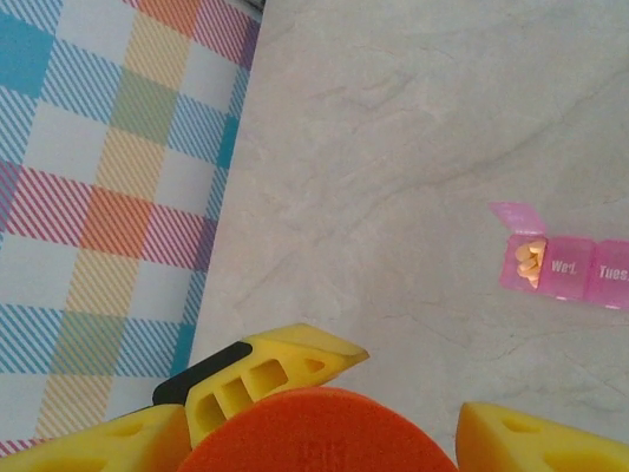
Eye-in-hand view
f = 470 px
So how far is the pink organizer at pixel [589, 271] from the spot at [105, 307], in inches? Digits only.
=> 23.8
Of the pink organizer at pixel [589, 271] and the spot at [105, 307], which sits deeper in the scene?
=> spot at [105, 307]
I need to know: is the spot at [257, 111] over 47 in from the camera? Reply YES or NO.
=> NO
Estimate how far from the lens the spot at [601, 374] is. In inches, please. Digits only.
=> 11.2
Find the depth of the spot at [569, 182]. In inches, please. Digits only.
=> 12.9
